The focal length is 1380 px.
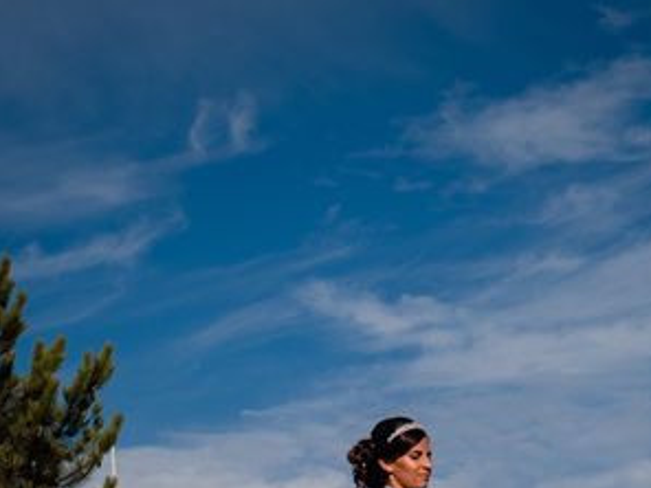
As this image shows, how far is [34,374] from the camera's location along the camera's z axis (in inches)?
1258

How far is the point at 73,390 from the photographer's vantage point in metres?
32.0

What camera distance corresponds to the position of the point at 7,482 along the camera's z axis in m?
30.9

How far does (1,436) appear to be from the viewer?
104 ft

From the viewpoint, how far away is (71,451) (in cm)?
3202

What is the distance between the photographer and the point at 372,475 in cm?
704

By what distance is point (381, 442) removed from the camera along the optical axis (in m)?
6.96

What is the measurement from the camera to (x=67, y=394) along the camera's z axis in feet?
105

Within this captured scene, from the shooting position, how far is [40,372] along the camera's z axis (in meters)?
31.9
